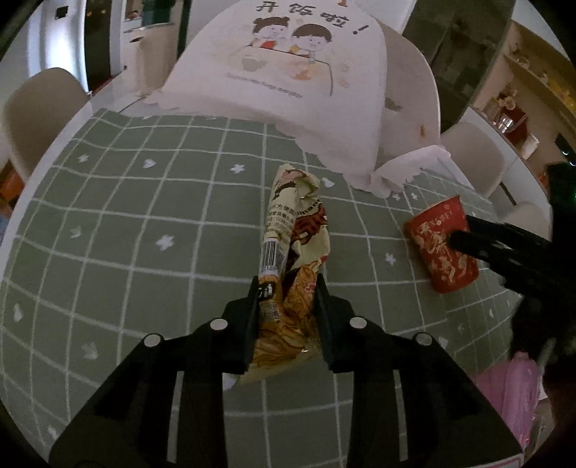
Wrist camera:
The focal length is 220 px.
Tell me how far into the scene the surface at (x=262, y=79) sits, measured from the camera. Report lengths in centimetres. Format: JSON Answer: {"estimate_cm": 24}
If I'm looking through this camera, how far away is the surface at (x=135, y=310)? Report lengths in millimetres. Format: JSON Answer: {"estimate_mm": 116}
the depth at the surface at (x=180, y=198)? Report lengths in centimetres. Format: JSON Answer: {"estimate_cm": 18}
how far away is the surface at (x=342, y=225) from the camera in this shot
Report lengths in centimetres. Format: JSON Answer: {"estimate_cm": 20}
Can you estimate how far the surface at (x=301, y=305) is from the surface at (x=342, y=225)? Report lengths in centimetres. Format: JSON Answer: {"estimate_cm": 12}
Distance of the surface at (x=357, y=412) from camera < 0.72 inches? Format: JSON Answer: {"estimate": false}
